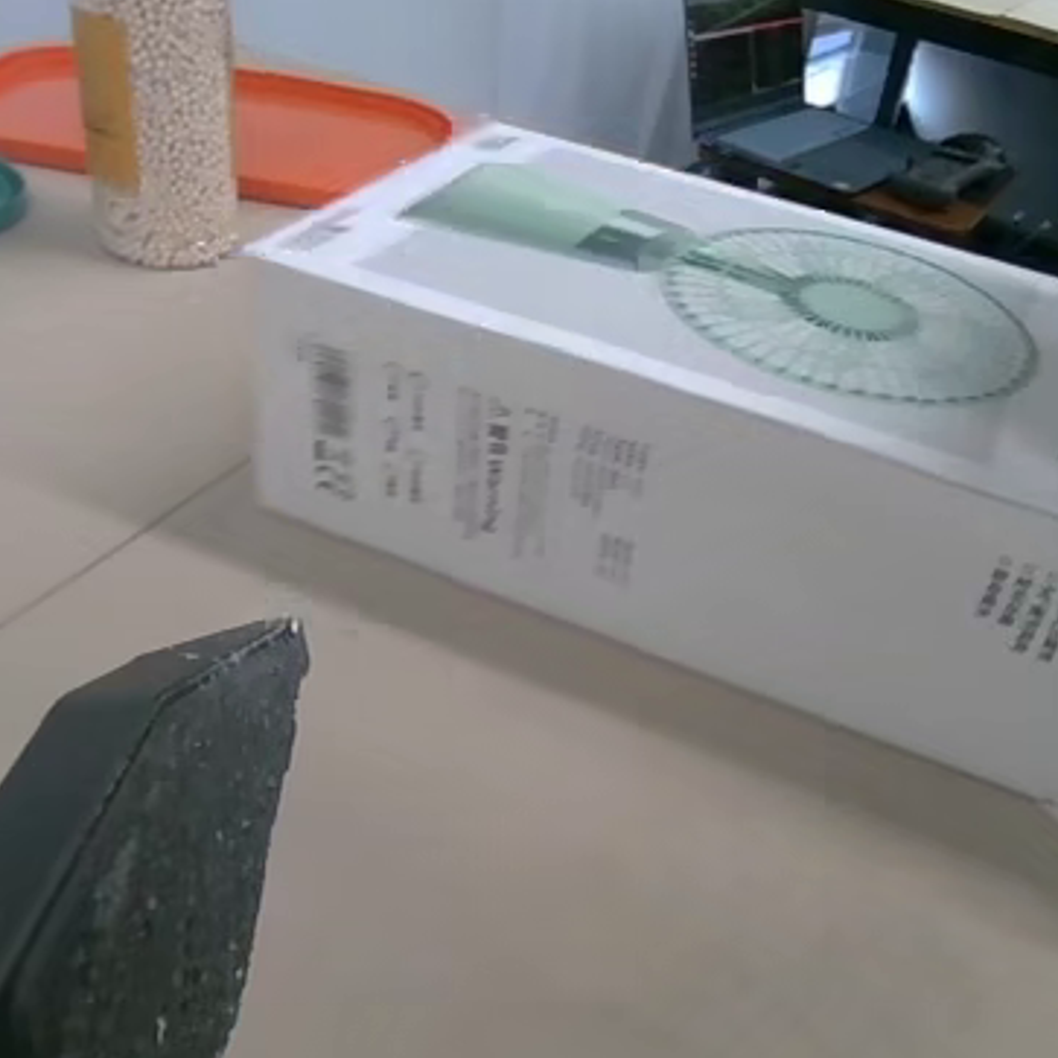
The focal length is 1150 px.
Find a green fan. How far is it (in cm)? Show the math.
Location: (835, 313)
Opposite edges: (416, 207), (1035, 362)
Size in the image = sqrt((1035 - 416)^2 + (362 - 207)^2) = 638 px
Physical size: about 18.6 cm
Depth = focal length * physical size / size in the image = 1150 * 18.6 / 638 = 33.5 cm
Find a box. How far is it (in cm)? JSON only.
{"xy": [835, 464], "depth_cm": 27.1}
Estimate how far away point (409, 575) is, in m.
0.326
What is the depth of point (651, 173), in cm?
39.7
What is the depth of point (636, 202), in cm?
37.3
